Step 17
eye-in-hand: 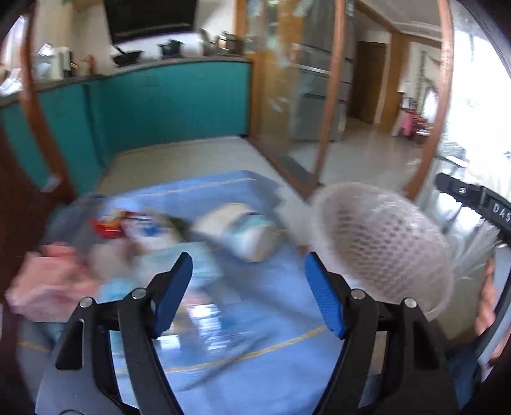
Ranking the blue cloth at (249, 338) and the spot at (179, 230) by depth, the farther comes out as the spot at (179, 230).
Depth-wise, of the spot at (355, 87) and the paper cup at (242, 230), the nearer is the paper cup at (242, 230).
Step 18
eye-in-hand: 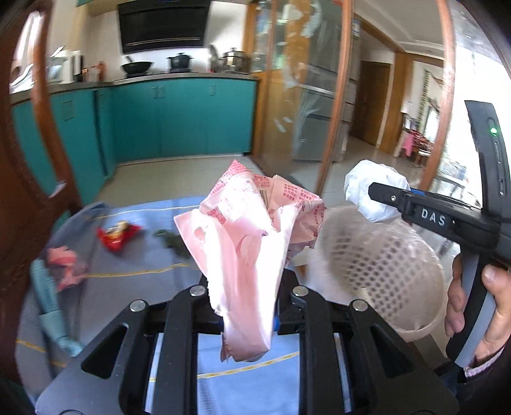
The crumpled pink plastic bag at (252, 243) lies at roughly 9.8cm from the camera.
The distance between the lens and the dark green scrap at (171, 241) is 28.2cm.
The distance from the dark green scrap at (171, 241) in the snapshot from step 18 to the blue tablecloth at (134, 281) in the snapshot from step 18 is 8.6cm.
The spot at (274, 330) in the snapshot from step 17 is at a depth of 17.8cm.
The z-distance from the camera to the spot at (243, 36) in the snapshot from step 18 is 157.3cm.
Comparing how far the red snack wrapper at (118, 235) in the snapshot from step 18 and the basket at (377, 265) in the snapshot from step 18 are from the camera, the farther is the basket.
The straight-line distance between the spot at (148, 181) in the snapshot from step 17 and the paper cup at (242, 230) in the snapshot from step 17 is 116.8cm.
